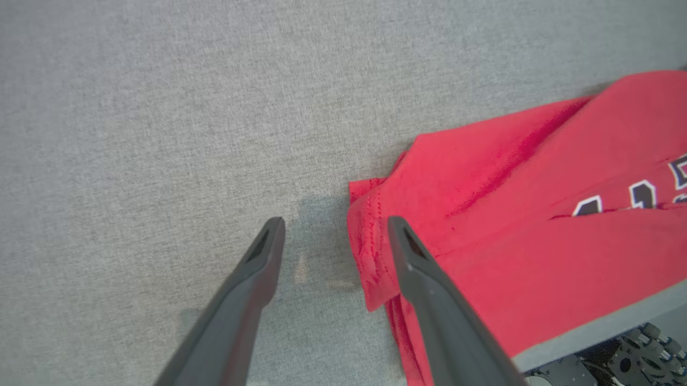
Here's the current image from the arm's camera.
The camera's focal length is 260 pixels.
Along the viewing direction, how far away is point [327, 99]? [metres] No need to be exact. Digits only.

0.15

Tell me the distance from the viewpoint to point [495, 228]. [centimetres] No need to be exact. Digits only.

15

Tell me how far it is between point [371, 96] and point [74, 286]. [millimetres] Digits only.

199

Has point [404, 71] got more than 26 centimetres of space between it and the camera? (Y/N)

N

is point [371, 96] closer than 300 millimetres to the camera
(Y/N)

Y

